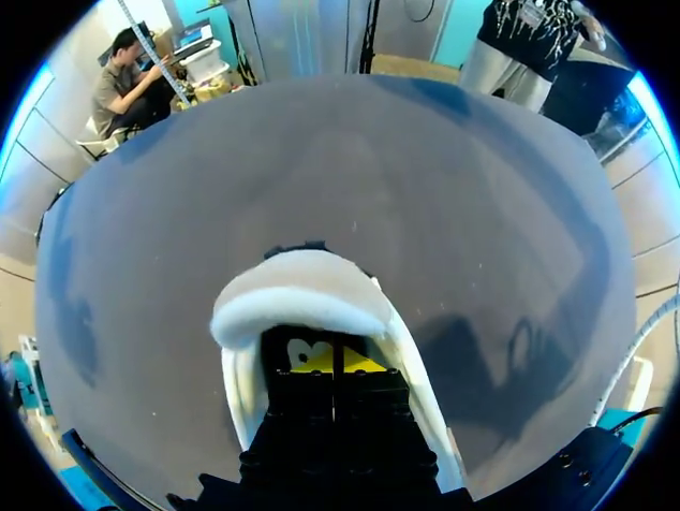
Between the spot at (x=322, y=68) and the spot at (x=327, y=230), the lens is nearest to the spot at (x=327, y=230).
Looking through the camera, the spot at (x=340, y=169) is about 8 inches away.
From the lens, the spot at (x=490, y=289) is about 7 inches away.
